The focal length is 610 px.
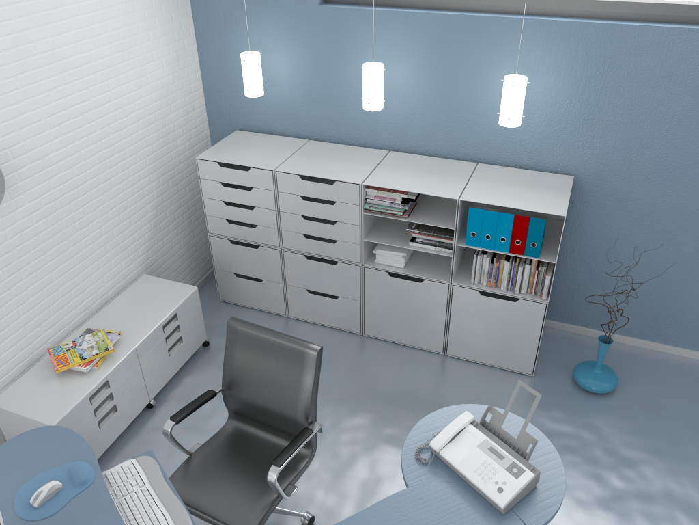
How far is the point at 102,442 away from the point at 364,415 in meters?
1.45

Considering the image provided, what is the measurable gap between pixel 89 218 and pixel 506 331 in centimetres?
256

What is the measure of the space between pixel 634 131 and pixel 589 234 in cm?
69

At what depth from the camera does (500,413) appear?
237cm

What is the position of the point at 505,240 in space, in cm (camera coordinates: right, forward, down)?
(87, 339, -12)

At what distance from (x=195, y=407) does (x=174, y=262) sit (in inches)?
71.9

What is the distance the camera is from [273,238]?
13.2 feet

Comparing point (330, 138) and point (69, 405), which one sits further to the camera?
point (330, 138)

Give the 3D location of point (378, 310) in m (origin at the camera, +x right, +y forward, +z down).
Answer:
(0.19, 3.99, 0.32)

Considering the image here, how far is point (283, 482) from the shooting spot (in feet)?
8.76

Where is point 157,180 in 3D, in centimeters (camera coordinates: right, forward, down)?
(-127, 400, -54)

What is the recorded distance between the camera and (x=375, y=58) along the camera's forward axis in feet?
12.1

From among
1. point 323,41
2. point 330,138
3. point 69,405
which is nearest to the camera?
point 69,405

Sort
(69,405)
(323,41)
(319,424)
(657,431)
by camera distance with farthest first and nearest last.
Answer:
(323,41) → (657,431) → (69,405) → (319,424)

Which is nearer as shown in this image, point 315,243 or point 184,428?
point 184,428

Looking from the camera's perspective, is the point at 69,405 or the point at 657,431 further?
the point at 657,431

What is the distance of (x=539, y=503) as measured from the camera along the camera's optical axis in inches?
86.0

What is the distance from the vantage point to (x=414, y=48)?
3.58 metres

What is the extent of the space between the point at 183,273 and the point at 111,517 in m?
2.49

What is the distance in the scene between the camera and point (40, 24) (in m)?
2.95

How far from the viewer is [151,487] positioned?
91.9 inches

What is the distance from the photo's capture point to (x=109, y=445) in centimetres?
332

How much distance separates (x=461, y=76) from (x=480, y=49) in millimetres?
189
